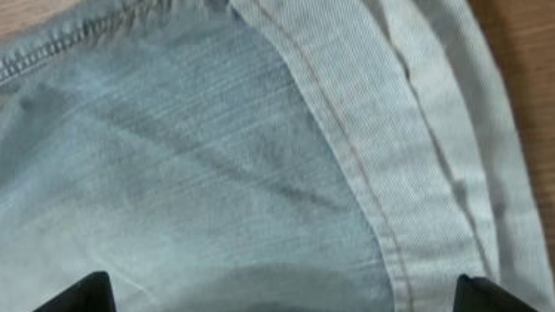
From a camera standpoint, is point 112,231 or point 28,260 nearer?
point 112,231

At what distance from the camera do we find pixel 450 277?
0.179 metres

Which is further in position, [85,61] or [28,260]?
[28,260]

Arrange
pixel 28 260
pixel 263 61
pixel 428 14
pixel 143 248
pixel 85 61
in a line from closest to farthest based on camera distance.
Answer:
pixel 428 14 < pixel 263 61 < pixel 85 61 < pixel 143 248 < pixel 28 260

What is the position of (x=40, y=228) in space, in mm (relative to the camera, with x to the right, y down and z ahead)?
(-119, 36, 249)

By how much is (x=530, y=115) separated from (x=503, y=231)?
42 mm

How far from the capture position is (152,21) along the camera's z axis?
7.36 inches

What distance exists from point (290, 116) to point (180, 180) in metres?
0.059

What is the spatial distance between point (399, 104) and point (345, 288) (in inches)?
3.14

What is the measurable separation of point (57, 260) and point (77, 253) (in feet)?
0.053

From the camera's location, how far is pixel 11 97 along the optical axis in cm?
22.8

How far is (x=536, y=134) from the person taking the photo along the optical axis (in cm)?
15.8

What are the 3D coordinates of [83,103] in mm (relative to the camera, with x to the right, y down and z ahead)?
(-84, -23, 211)

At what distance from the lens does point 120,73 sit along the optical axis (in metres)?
0.199

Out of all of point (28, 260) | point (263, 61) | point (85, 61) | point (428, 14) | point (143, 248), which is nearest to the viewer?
point (428, 14)

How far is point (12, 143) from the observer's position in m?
0.234

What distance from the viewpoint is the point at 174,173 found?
8.15 inches

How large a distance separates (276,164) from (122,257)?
9.9cm

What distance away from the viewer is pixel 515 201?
164 mm

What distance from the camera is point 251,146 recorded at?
18.8 cm

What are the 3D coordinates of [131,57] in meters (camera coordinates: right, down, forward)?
(-0.059, -0.040, 0.195)

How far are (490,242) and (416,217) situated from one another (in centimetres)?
2.7

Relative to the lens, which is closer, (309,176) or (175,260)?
(309,176)
